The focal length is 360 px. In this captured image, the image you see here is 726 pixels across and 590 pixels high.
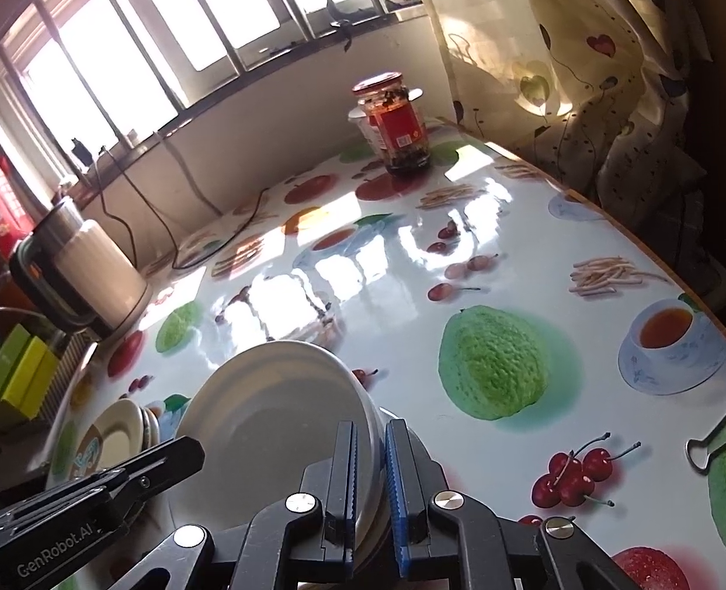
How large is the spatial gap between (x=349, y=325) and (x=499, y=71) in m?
0.465

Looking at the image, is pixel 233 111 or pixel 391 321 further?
pixel 233 111

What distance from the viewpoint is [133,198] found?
63.2cm

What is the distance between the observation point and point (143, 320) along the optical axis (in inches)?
18.85

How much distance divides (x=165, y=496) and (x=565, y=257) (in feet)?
1.262

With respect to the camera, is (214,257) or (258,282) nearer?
(258,282)

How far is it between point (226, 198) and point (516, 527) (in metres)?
0.739

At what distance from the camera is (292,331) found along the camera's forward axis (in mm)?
316

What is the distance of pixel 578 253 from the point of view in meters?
0.249

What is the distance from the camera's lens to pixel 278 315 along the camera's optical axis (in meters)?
0.342

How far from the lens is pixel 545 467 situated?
15.6 centimetres

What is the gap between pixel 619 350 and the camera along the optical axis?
0.182 m

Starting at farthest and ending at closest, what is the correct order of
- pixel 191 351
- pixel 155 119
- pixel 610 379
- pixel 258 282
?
pixel 155 119
pixel 258 282
pixel 191 351
pixel 610 379

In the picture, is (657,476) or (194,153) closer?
(657,476)

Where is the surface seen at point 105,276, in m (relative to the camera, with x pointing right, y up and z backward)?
(-0.401, 0.041, -0.457)

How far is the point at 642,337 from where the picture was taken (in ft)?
0.588

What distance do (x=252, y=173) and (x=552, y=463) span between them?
68.3 cm

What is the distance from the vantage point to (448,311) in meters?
0.263

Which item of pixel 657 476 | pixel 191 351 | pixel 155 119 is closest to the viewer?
pixel 657 476

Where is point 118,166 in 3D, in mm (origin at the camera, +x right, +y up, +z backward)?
(-501, 284, -587)

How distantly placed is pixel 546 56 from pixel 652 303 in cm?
40.6

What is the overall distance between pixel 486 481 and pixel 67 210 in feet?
2.058

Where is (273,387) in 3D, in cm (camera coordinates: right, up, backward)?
(-4.3, -4.3, -16.4)
